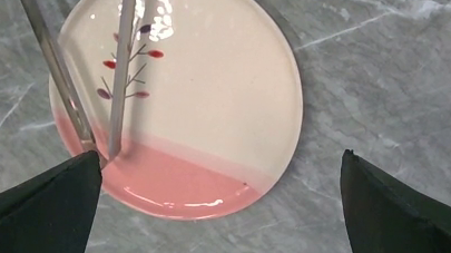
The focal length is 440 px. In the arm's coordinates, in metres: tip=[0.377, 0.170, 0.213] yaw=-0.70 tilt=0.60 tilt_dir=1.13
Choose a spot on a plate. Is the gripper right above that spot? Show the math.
Plate: at (214, 113)
Where the gripper would land: (273, 59)
Error right in the picture: about -0.046 m
Error up in the picture: about -0.044 m
Picture right, in the arm's axes = (cos(yaw), sin(yaw)) = (cos(-0.70), sin(-0.70)) = (0.765, -0.644)
Picture up, in the arm's axes = (-sin(yaw), cos(yaw)) = (0.644, 0.765)
Move = error right * picture right + error up * picture up = -0.046 * (0.765, -0.644) + (-0.044) * (0.644, 0.765) = (-0.064, -0.004) m
Goal = tip + move = (0.377, 0.170) + (-0.064, -0.004) = (0.313, 0.166) m
Distance to move = sqrt((-0.064)^2 + (-0.004)^2) = 0.064 m
Lined up (within 0.02 m)? 0.064 >= 0.02, so no
